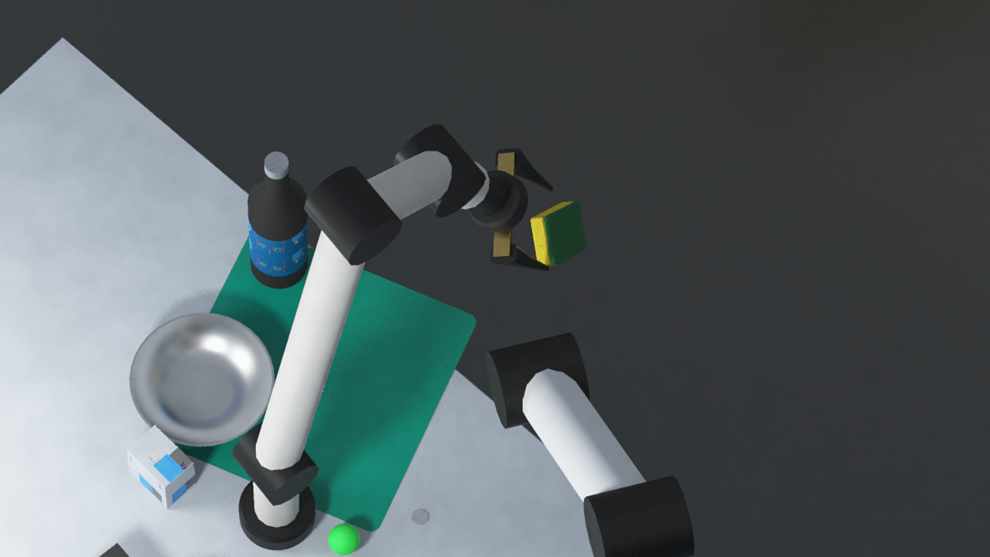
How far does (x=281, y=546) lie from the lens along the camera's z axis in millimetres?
4518

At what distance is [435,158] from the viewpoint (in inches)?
160.65

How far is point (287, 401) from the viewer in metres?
4.200

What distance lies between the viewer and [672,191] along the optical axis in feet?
18.367

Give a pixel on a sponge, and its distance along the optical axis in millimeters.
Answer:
(558, 233), 4372 millimeters

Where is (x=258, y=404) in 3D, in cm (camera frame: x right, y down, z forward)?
(-30.3, 16.2, 458.6)

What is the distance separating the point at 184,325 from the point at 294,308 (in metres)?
0.151

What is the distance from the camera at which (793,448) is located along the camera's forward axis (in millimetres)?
5430

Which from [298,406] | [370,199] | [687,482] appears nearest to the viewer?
[370,199]

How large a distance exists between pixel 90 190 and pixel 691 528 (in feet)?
4.102

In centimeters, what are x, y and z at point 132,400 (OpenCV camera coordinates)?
(-46.3, 15.6, 456.0)

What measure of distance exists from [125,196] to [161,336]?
22.6cm

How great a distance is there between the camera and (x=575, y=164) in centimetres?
561.0

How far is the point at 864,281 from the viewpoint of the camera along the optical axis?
5.550m

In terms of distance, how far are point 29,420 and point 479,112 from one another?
1275 millimetres

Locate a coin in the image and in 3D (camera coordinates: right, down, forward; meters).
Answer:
(419, 517), at (-0.096, 0.305, 4.559)

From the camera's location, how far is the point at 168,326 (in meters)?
4.609

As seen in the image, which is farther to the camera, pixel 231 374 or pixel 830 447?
pixel 830 447

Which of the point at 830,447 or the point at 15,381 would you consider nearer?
the point at 15,381
